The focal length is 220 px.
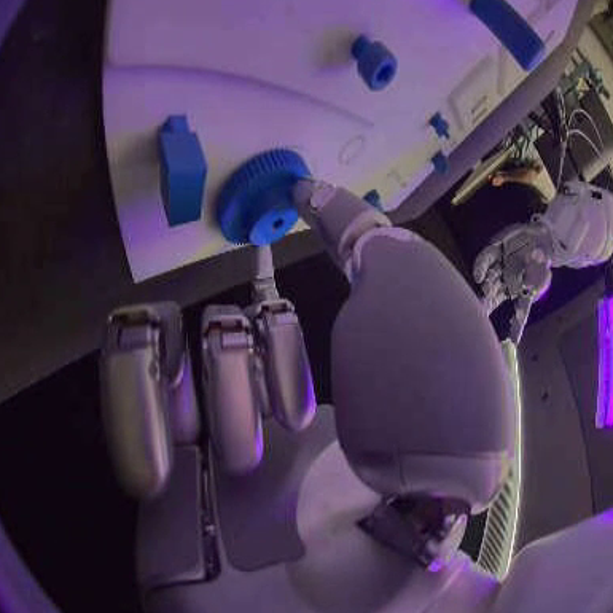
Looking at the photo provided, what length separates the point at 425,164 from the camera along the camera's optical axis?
239mm

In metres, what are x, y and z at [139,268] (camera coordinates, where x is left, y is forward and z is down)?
(0.100, 0.105, -0.016)

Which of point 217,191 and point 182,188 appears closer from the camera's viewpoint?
point 182,188

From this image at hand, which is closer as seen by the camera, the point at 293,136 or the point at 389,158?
the point at 293,136

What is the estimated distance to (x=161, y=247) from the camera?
10.5 cm

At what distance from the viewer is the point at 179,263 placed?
0.129 meters

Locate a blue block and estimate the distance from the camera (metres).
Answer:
[182,167], 0.050 metres

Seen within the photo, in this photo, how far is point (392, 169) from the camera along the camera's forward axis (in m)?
0.196

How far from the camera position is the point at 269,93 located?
67mm

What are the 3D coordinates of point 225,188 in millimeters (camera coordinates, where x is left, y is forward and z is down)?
(42, 98, -47)

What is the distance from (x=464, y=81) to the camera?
4.18 inches

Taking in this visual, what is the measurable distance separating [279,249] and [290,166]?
0.454 ft

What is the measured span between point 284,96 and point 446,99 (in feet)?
0.511

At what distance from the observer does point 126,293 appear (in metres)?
0.123

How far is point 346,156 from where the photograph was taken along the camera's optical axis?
13.5 centimetres

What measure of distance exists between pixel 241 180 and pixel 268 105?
3.2 cm

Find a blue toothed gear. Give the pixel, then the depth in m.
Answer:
(260,196), 0.103 m

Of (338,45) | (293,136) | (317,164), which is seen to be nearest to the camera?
(338,45)

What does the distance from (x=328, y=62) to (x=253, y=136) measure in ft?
0.137
